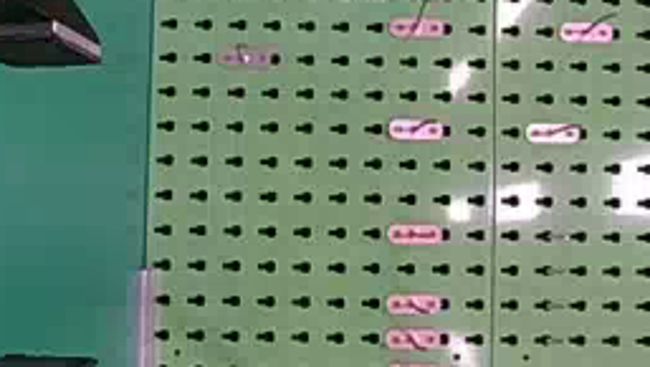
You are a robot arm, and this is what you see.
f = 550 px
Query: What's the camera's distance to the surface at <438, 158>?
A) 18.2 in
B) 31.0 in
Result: B) 31.0 in
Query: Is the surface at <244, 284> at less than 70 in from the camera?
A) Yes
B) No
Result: A) Yes
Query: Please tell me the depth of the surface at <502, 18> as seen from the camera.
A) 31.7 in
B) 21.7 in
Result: A) 31.7 in
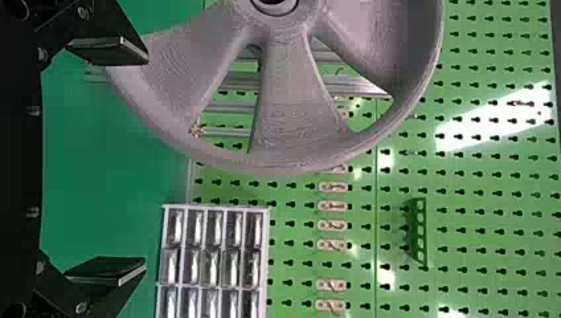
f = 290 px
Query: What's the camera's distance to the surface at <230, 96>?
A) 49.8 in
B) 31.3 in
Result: B) 31.3 in
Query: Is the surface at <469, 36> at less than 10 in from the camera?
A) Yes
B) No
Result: B) No
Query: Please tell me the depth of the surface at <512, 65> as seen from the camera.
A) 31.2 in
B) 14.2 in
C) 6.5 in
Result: A) 31.2 in
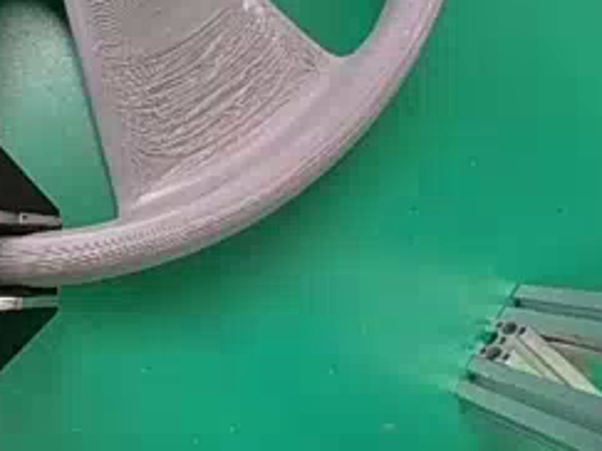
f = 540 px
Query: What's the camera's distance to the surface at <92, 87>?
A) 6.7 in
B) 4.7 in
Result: A) 6.7 in
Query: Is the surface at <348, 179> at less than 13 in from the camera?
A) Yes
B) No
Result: A) Yes
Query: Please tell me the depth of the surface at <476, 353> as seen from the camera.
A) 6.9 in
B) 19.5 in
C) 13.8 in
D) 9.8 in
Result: D) 9.8 in
